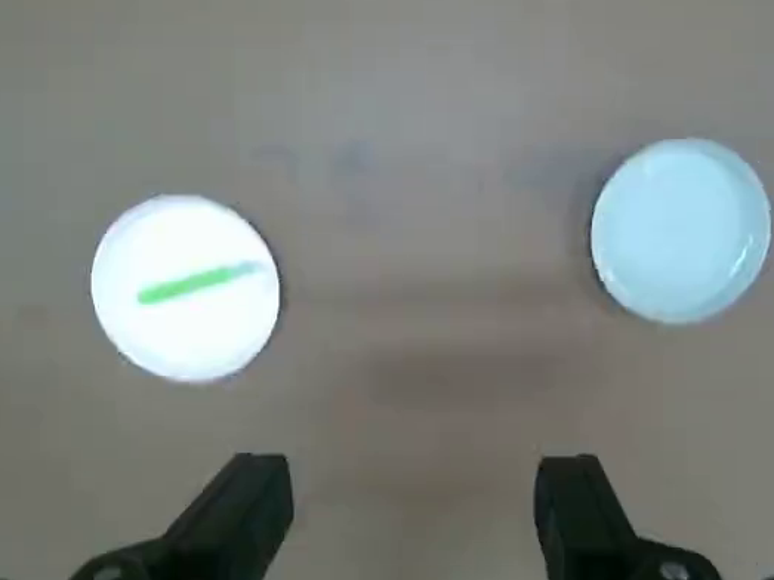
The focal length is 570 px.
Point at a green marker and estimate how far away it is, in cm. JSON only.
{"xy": [162, 292], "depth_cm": 57.1}
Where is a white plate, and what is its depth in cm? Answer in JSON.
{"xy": [681, 225], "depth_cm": 58.6}
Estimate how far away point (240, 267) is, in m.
0.57
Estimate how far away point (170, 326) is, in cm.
57.6
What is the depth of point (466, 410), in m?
0.61
